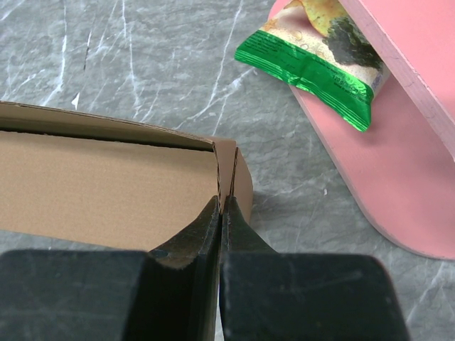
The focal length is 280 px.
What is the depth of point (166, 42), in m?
0.416
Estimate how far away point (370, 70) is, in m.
0.262
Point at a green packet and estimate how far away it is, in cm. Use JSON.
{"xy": [310, 46], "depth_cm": 28.3}
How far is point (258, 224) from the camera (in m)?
0.328
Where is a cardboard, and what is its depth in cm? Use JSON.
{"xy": [90, 179], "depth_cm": 15.8}
